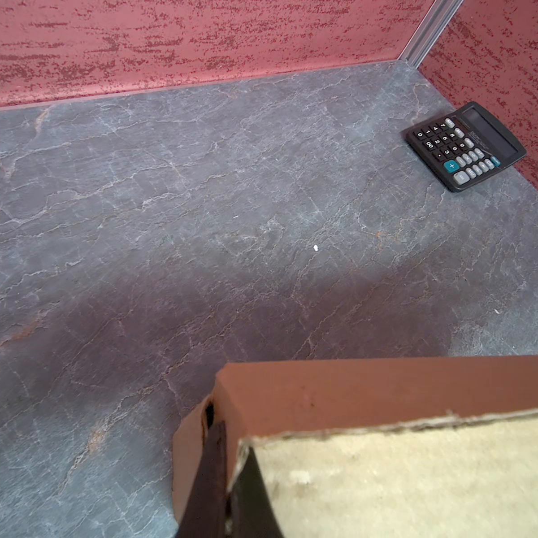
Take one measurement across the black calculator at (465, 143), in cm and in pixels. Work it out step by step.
True size ≈ 11.9 cm
Edges: (448, 114), (485, 179)
Size in the image = sqrt((485 - 448)^2 + (179 - 114)^2) = 75 px
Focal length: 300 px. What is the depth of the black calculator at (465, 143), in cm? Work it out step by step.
Depth = focal length * true size / size in the image = 300 * 11.9 / 75 = 47.6 cm
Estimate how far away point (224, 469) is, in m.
0.073
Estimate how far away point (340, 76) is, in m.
0.532
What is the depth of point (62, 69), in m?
0.368
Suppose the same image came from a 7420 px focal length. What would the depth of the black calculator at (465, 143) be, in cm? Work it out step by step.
Depth = focal length * true size / size in the image = 7420 * 11.9 / 75 = 1177.3 cm
